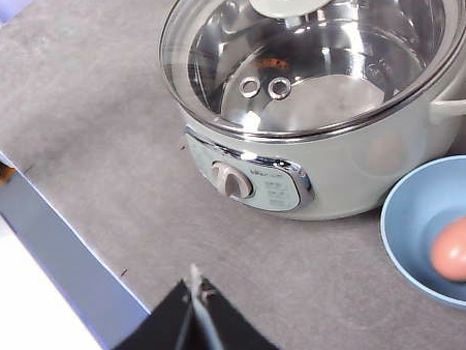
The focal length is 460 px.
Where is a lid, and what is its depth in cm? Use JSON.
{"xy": [271, 76], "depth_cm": 47.6}
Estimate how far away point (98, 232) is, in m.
0.505
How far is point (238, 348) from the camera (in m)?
0.090
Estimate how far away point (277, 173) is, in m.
0.346
